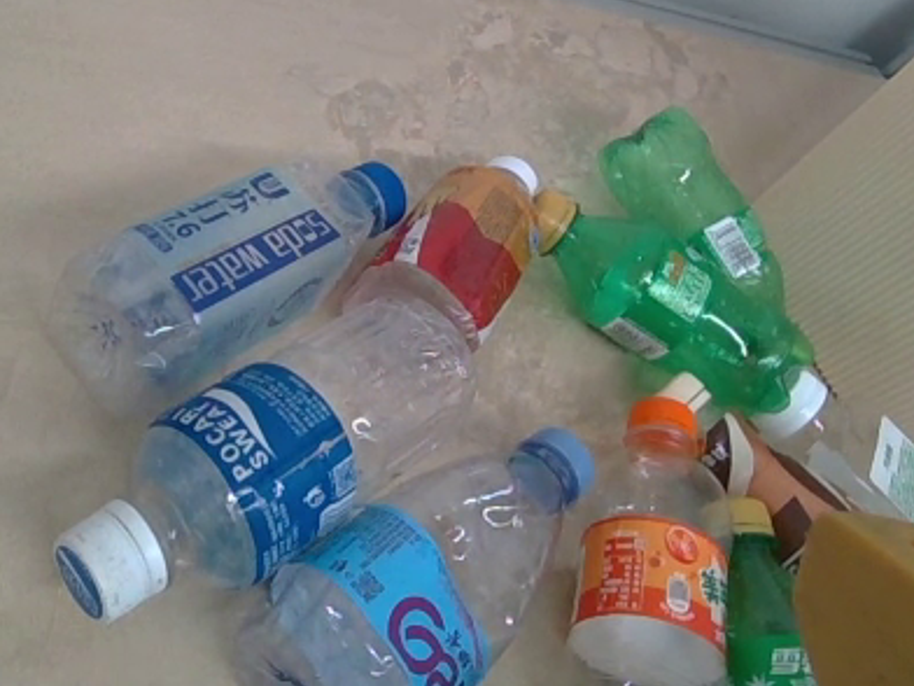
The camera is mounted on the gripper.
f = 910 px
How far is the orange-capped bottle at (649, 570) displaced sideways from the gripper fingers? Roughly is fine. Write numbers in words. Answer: eleven centimetres to the right
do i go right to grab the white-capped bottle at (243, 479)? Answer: nope
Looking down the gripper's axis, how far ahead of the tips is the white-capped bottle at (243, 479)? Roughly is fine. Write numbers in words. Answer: fourteen centimetres
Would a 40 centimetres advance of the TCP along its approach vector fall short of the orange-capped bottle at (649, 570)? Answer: nope
